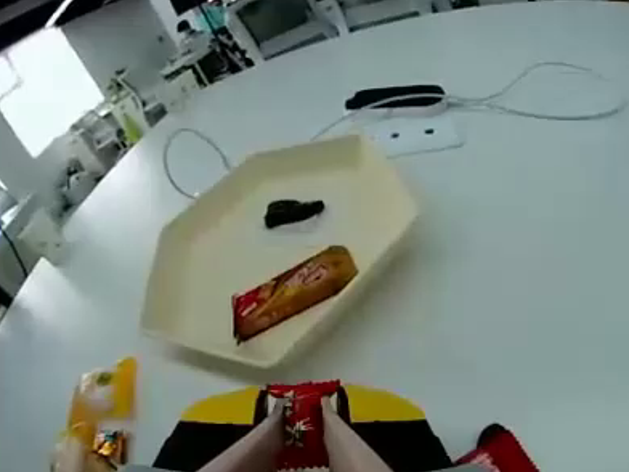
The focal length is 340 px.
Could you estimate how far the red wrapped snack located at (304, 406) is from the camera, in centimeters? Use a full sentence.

The range from the camera to the red wrapped snack located at (304, 406) is 9.9 cm.

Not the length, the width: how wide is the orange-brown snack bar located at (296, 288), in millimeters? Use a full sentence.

To grasp the orange-brown snack bar located at (296, 288), the gripper must open about 27 mm.

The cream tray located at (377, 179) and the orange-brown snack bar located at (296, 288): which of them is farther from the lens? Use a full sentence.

From the camera's viewpoint, the farther of the cream tray located at (377, 179) and the orange-brown snack bar located at (296, 288) is the cream tray.

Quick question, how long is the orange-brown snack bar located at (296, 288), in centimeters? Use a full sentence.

The estimated length of the orange-brown snack bar located at (296, 288) is 8.2 cm.

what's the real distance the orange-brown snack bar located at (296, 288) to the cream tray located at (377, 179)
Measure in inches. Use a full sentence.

From the orange-brown snack bar located at (296, 288) to the cream tray located at (377, 179) it is 3.8 in.

